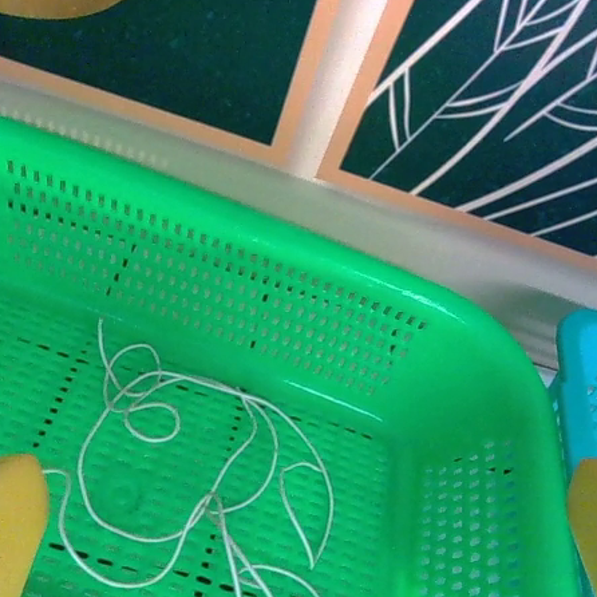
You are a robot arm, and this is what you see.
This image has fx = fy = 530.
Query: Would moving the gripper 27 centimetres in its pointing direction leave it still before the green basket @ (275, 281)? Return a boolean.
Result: false
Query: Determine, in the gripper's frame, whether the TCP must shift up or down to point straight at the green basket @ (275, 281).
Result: down
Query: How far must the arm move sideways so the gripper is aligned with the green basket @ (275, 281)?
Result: left by 1.6 centimetres
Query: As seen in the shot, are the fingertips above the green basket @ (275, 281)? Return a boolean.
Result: false
